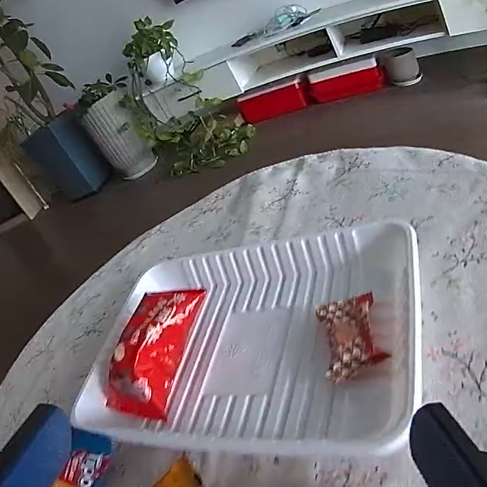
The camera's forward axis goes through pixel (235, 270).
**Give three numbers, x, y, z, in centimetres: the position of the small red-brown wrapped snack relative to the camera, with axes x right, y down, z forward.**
(7.5, 3.4, 28.6)

